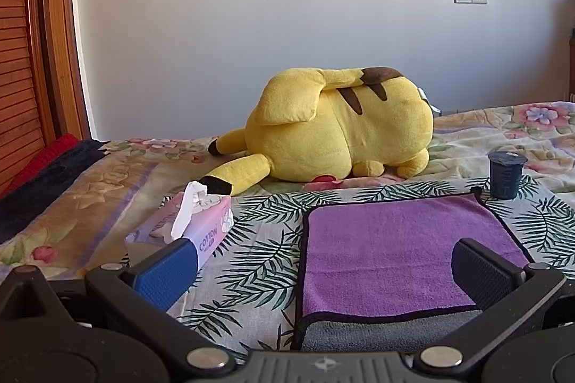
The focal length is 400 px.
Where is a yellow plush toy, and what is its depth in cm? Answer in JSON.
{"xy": [316, 124], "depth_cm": 75.6}
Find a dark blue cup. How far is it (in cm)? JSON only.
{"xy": [505, 164], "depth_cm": 59.1}
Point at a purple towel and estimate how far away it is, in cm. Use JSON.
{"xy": [378, 258], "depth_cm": 47.4}
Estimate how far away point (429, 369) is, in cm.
5.7
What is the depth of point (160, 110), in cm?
180.0
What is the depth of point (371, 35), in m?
1.729
